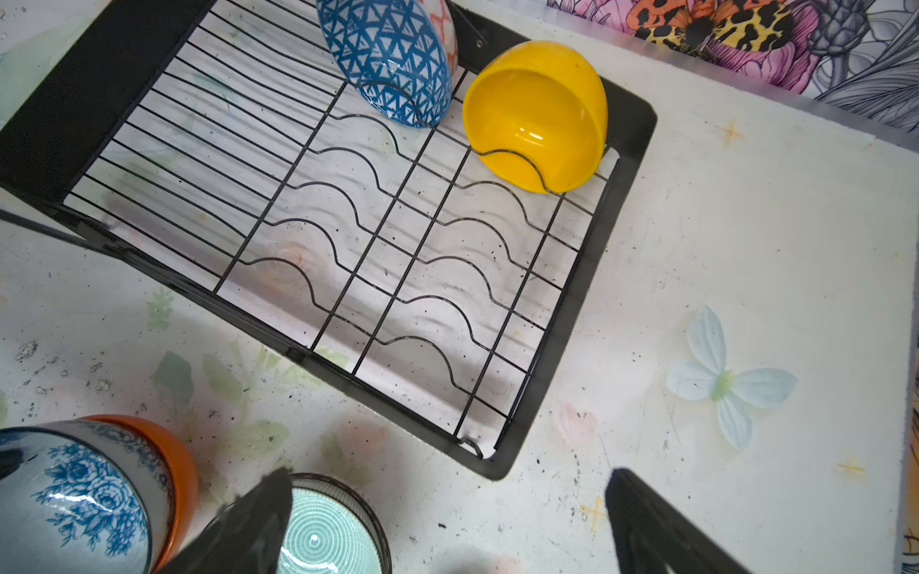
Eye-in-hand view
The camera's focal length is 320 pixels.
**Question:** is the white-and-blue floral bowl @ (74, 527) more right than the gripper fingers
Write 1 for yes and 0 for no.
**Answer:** 0

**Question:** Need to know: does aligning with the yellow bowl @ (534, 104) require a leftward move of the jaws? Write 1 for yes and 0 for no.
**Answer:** 0

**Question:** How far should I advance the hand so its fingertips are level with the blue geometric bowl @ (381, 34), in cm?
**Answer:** 23 cm.

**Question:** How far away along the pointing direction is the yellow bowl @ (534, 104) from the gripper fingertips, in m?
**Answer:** 0.23 m.

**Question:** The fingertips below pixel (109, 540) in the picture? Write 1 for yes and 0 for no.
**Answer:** 0.

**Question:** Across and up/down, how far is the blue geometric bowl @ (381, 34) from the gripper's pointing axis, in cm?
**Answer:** 5 cm to the left / 15 cm up.

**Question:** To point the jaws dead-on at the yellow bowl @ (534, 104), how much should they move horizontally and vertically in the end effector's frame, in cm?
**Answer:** 7 cm to the right / 11 cm up.

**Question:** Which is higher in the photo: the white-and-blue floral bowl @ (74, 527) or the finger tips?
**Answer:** The finger tips.

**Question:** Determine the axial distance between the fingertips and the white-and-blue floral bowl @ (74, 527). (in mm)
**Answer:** 40 mm.

